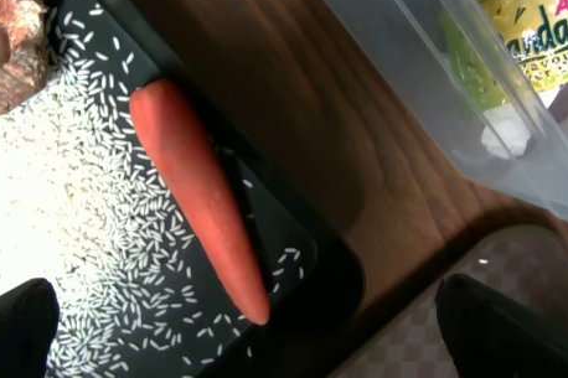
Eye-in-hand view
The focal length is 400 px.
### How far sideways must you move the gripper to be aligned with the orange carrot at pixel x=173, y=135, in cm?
Left: 3.4 cm.

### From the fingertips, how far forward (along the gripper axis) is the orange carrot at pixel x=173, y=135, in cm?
9.7 cm.

